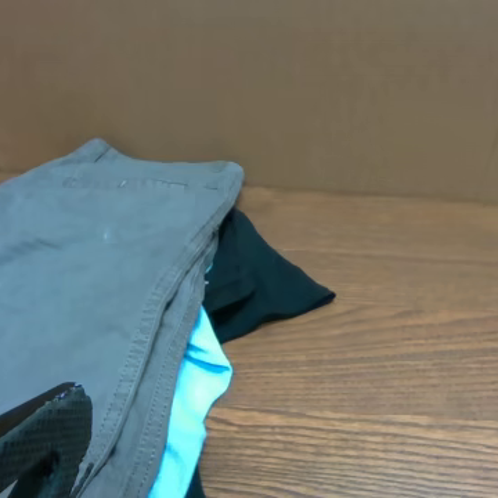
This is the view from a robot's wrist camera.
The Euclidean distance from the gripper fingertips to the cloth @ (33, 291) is 12.1 inches.
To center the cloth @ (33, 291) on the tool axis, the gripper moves 7.9 inches left and 3.9 inches down.
